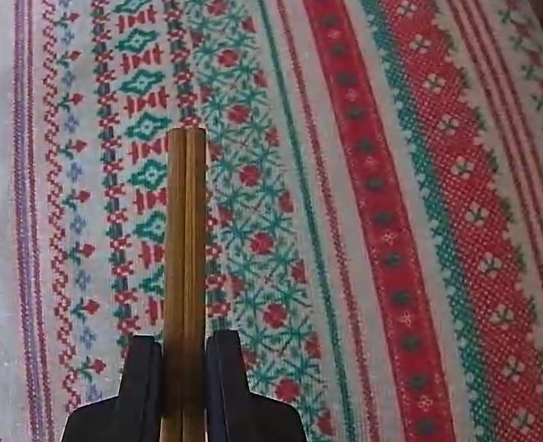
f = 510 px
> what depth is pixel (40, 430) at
17.9 cm.
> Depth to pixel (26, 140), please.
20.9 cm.
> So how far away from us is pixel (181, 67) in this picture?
20.7 cm.
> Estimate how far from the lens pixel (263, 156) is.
19.3 cm.
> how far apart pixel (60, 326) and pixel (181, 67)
9.8 cm.
